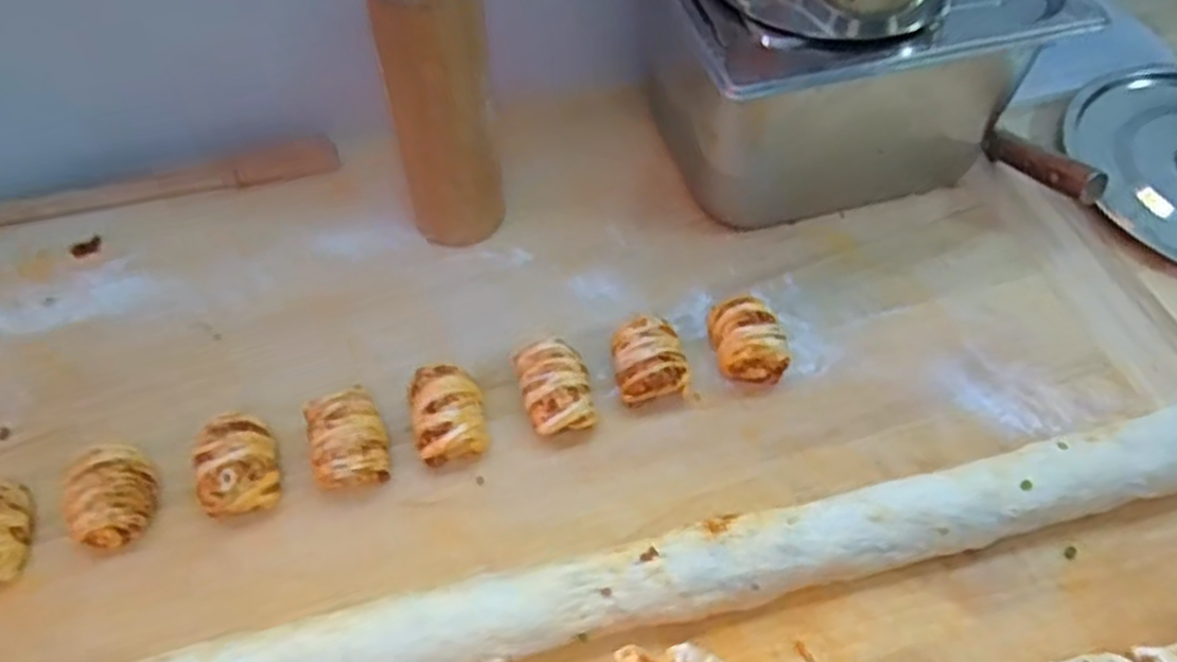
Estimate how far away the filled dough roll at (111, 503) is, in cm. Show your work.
Opposite edges: (111, 443), (111, 550)
True size ~ 7.5 cm
Size in the image = 550 - 443 = 107 px
Focal length ~ 850 px
Distance = focal length * true size / size in the image = 850 * 7.5 / 107 = 59.6 cm
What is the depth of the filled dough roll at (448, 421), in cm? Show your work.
Opposite edges: (437, 364), (451, 461)
True size ~ 7.4 cm
Size in the image = sqrt((451 - 437)**2 + (461 - 364)**2) = 98 px
Distance = focal length * true size / size in the image = 850 * 7.4 / 98 = 64.2 cm
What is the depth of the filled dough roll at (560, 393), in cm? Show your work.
Opposite edges: (544, 339), (568, 431)
True size ~ 7.4 cm
Size in the image = sqrt((568 - 544)**2 + (431 - 339)**2) = 95 px
Distance = focal length * true size / size in the image = 850 * 7.4 / 95 = 66.2 cm
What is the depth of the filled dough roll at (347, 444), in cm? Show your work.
Opposite edges: (341, 391), (354, 486)
True size ~ 7.1 cm
Size in the image = sqrt((354 - 341)**2 + (486 - 391)**2) = 96 px
Distance = focal length * true size / size in the image = 850 * 7.1 / 96 = 62.9 cm
